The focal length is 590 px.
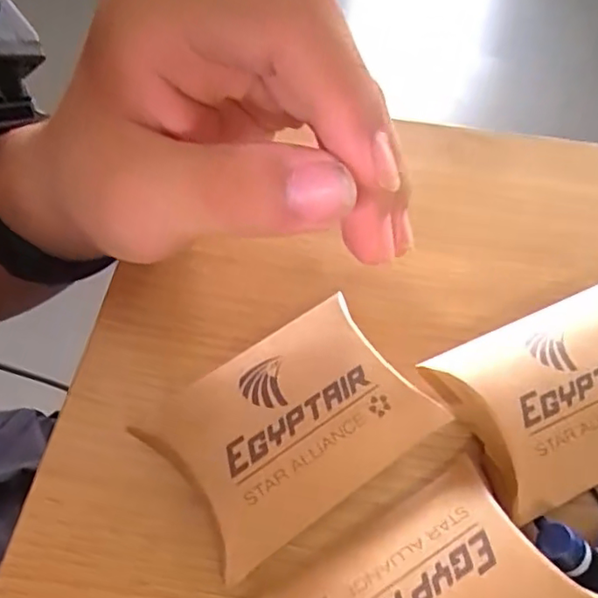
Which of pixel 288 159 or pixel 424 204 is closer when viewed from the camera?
pixel 288 159

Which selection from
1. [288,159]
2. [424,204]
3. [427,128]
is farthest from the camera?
[427,128]

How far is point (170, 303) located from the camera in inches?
8.19

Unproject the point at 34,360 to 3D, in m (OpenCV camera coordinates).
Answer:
(-0.200, 0.047, 0.452)

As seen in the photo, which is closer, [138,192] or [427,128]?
[138,192]

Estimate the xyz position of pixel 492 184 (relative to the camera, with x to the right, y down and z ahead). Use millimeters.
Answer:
(77, -45, 233)

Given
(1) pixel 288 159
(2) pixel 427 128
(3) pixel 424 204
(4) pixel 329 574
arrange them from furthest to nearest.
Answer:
(2) pixel 427 128 > (3) pixel 424 204 > (4) pixel 329 574 > (1) pixel 288 159

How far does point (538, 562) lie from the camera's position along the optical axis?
0.144 meters

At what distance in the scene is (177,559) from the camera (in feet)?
0.536

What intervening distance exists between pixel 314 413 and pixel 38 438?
1.066ft

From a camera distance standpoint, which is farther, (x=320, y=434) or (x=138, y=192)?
(x=320, y=434)

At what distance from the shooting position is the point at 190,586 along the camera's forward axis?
0.160 m

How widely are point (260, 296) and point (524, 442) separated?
0.329 ft

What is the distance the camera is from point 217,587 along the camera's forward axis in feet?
0.520

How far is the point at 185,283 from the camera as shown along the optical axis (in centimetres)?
21.3

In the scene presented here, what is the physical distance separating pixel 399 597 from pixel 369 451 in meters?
0.039

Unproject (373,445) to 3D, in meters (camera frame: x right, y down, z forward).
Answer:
(0.021, 0.042, 0.164)

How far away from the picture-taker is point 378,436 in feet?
0.544

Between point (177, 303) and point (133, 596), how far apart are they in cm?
9.4

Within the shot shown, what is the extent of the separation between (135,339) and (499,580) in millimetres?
134

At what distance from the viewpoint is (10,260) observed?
232 millimetres

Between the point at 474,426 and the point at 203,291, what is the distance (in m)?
0.103

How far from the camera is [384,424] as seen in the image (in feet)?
0.549
